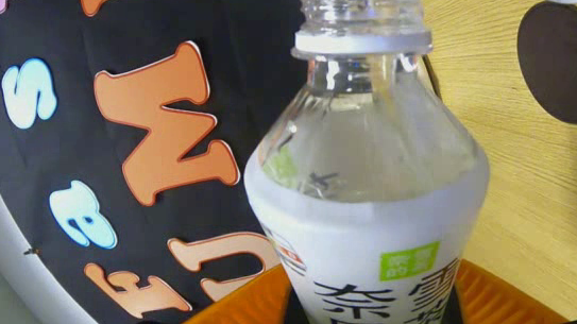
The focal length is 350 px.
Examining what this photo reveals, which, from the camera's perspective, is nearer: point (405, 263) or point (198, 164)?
point (405, 263)

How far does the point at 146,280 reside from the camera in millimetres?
916

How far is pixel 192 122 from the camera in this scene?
75.9cm

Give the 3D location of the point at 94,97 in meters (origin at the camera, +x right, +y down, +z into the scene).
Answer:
(-0.502, -0.156, 0.768)

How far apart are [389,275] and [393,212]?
2.3 cm

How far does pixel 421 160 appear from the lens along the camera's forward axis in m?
0.075

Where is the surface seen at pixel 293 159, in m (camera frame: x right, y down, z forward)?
(0.001, -0.001, 0.084)

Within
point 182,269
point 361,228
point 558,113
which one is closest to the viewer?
point 361,228

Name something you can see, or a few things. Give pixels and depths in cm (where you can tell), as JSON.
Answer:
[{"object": "clear plastic bottle", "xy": [366, 182]}, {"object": "dark round coaster", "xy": [566, 62], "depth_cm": 18.4}]

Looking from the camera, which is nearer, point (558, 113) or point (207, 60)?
point (558, 113)

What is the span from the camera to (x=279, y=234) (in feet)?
0.284

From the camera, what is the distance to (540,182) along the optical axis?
0.276 m

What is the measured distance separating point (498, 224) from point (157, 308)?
99.7cm

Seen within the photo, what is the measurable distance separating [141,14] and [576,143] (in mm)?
851

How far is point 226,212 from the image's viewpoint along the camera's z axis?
0.819m

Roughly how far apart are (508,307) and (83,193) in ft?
3.285

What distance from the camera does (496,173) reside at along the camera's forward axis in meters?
0.349

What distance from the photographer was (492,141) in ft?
1.095
